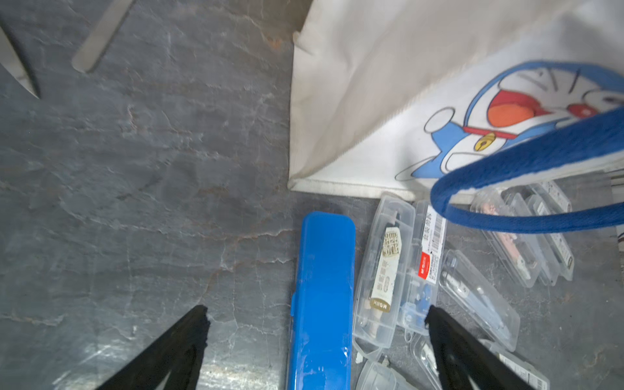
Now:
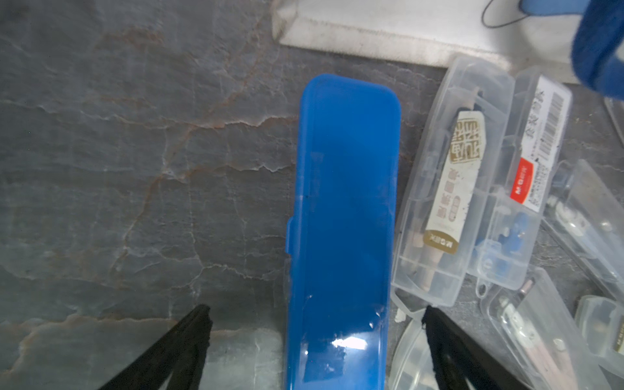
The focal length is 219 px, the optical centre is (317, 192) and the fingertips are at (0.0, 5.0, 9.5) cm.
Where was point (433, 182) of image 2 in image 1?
[374, 268]
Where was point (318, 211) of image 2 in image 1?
[311, 287]
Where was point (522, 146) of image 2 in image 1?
[422, 245]
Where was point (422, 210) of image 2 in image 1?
[369, 285]
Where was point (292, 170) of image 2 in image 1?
[294, 262]
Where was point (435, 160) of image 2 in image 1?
[374, 255]
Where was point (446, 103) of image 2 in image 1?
[379, 222]
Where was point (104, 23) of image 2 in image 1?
[199, 183]
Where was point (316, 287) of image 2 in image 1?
[310, 335]
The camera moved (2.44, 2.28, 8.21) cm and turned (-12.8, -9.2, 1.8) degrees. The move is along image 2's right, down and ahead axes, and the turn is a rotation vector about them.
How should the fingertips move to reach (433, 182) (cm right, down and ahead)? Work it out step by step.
Match in image 1: (374, 268)
Lens distortion: small, but non-square pixels can throw off triangulation
Estimated depth ≈ 11.3 cm
Right of the camera = (x - centre x) · depth / focal length = (433 - 317) · 11.3 / 219 = 6.0 cm
Down from the camera = (y - centre y) · depth / focal length = (182 - 192) · 11.3 / 219 = -0.5 cm
Offset = (right, down, depth) - fingertips = (6.0, -0.5, 11.3) - (0.0, 5.0, 9.5) = (6.0, -5.5, 1.8) cm
Would the fingertips close on that exact spot? no
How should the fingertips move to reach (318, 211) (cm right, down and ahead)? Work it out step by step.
Match in image 1: (311, 287)
Lens distortion: small
Corrected for the turn = (311, 287) rotated by (12.8, 9.2, -1.8) degrees = (348, 233)
Parallax in x = 348 - 318 = 30 px
Pixels from centre = 348 - 317 = 31 px
Depth = (focal length · move right - pixels from centre · move ahead) / parallax = (219 · 2.44 - 31 · 8.21) / 30 = (534.36 - 254.51) / 30 = 279.85 / 30 = 9.3 cm
Right of the camera = (x - centre x) · depth / focal length = (318 - 317) · 9.3 / 219 = 0.0 cm
Down from the camera = (y - centre y) · depth / focal length = (211 - 192) · 9.3 / 219 = 0.8 cm
Offset = (right, down, depth) - fingertips = (0.0, 0.8, 9.3) - (0.0, 5.0, 9.5) = (0.0, -4.2, -0.2) cm
Would the fingertips close on that exact spot? no
